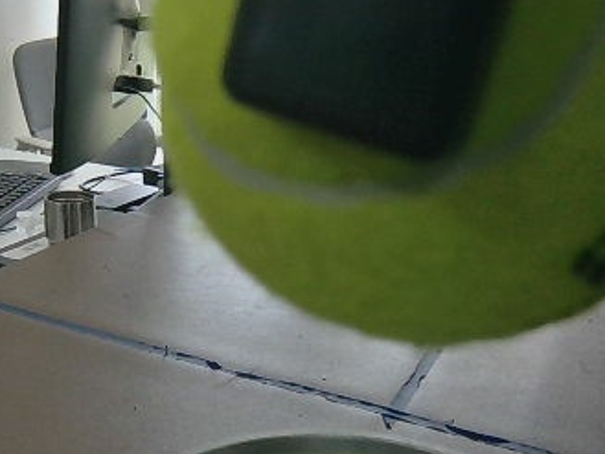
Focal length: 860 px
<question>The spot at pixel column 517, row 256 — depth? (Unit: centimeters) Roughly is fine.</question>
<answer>It's roughly 13 cm from the lens.</answer>
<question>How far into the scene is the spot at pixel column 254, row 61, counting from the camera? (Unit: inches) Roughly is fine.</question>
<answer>Somewhere near 5 in.</answer>
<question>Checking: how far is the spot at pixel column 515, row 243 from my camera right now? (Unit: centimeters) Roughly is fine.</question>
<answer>Estimated at 13 cm.</answer>
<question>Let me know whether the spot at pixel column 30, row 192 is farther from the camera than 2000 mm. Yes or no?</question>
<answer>no</answer>
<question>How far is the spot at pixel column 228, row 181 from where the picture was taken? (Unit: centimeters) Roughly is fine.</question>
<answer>The camera is 13 cm from the spot at pixel column 228, row 181.</answer>
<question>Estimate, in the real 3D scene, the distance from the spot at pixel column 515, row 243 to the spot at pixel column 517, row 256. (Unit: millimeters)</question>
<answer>Somewhere around 2 mm.</answer>
